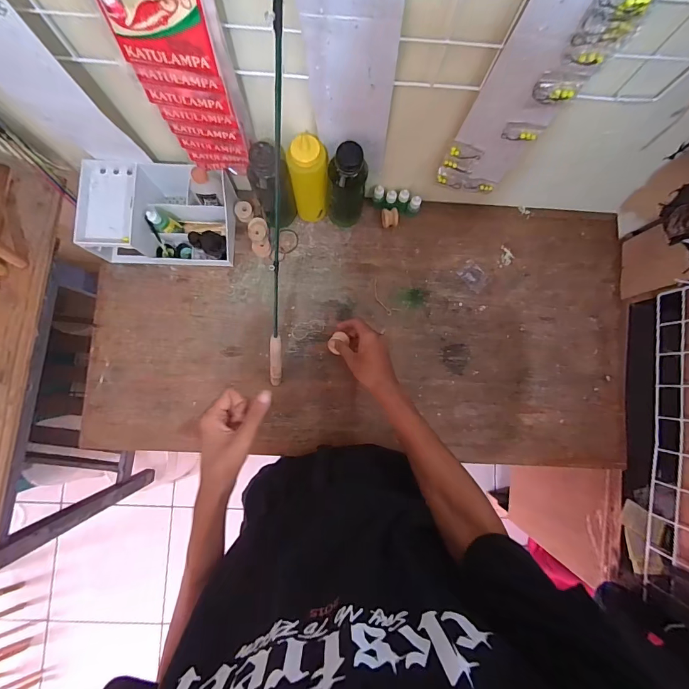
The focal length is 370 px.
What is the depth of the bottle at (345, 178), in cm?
62.9
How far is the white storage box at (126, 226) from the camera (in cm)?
65.8
